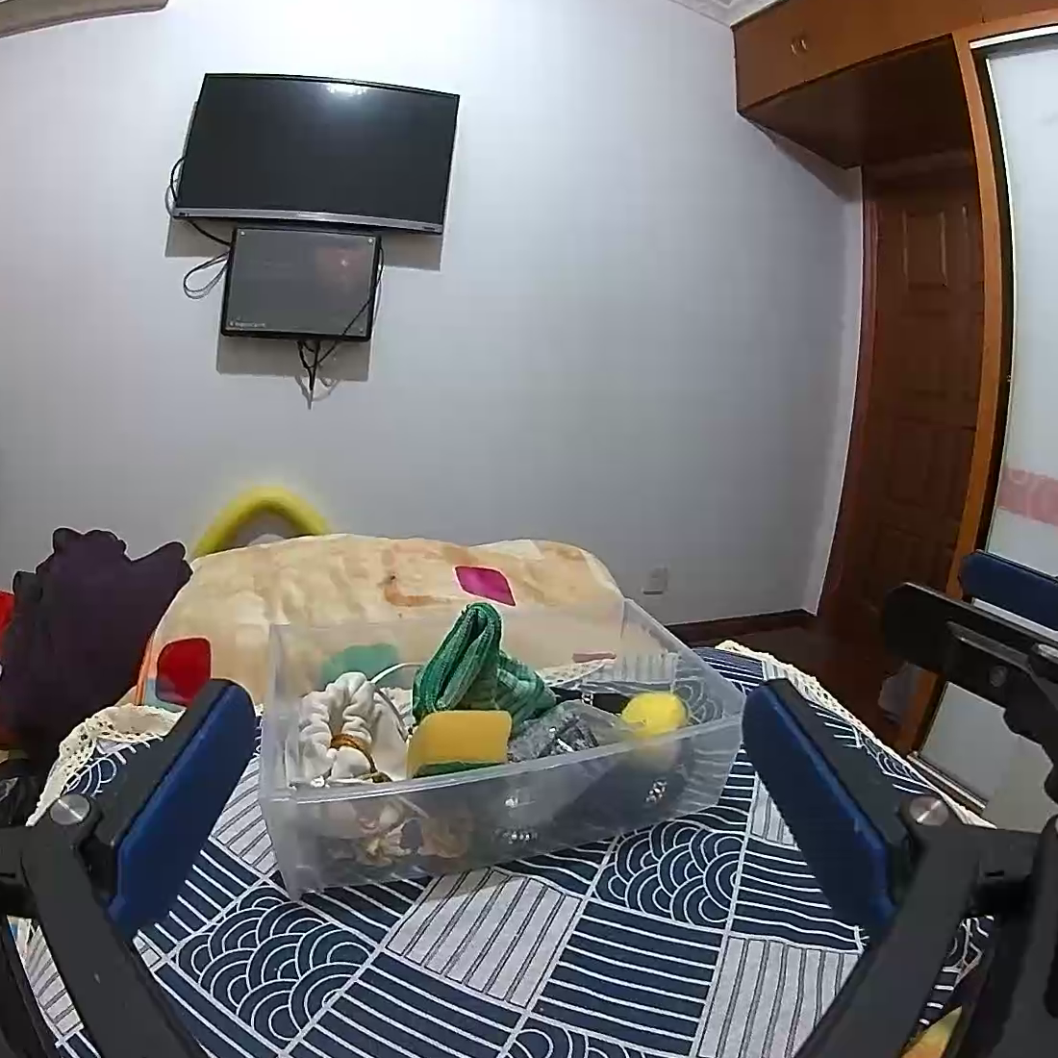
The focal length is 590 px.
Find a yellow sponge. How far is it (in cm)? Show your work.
Position in the image: (449, 739)
Endpoints: (407, 745), (508, 739)
Apparent size = √((508 - 407)² + (745 - 739)²) = 101 px
Real size ≈ 4.7 cm
Distance = focal length × real size / apparent size = 590 × 4.7 / 101 = 27.5 cm
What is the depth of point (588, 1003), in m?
0.19
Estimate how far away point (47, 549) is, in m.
1.33
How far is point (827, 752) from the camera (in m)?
0.08
